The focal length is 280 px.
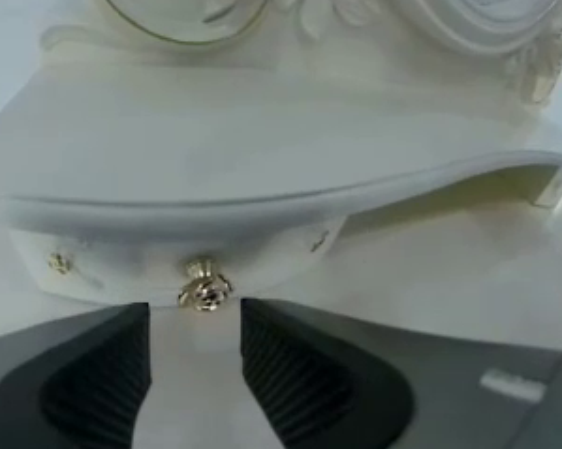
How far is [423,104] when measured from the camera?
24.2 cm

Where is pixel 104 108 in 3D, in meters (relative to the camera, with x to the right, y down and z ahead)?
(-0.087, -0.058, 0.115)

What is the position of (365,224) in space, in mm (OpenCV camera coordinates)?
(72, 1, 254)

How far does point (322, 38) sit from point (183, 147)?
0.16 meters

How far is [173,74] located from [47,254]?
13.1cm

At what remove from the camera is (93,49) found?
0.13 m

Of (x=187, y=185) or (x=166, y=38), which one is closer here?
(x=187, y=185)

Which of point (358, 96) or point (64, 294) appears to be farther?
point (358, 96)

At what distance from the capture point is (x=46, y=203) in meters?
0.07

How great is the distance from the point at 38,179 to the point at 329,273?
0.597 ft

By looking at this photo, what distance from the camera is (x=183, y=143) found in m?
0.10

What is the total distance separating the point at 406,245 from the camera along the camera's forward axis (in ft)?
0.83

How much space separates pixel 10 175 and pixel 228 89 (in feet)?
0.41

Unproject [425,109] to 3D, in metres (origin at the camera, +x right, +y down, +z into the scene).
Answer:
(0.125, -0.089, 0.228)

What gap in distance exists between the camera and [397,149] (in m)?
0.15

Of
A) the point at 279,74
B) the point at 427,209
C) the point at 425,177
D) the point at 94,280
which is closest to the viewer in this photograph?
the point at 94,280

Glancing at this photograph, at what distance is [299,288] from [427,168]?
0.333 ft

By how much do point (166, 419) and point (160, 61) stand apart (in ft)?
0.67

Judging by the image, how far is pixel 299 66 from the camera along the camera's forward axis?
20.0 cm

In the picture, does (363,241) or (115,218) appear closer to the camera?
(115,218)

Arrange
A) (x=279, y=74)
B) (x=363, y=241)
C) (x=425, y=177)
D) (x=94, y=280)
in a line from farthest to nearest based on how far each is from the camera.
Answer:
(x=363, y=241), (x=279, y=74), (x=425, y=177), (x=94, y=280)

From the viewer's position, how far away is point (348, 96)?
0.20 metres

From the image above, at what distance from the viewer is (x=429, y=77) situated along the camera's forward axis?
0.27m
